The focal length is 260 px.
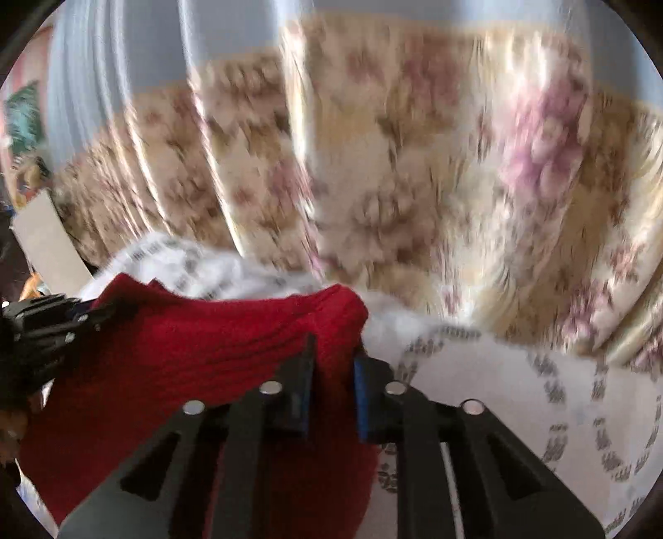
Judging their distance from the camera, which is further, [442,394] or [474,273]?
[474,273]

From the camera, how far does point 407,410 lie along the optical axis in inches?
2.60

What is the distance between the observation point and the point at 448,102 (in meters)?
0.219

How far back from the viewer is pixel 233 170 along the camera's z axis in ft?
1.297

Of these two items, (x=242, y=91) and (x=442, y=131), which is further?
(x=242, y=91)

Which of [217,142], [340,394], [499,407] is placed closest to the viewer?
[340,394]

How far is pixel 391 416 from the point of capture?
69mm

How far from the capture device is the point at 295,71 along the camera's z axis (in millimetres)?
192

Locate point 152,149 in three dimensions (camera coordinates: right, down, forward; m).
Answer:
(-0.371, -0.254, 0.384)

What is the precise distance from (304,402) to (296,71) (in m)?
0.265

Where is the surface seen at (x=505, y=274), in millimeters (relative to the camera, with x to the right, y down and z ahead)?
(184, 2, 225)

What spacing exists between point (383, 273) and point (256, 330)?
0.916 feet

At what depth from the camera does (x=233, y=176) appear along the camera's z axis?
15.85 inches

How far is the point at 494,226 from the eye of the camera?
217 mm

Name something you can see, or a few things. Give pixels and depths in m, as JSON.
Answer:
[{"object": "floral curtain", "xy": [414, 186], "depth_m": 0.307}]

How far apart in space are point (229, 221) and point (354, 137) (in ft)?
1.059

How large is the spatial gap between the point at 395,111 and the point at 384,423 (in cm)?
28.6

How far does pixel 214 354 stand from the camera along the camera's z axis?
130 mm
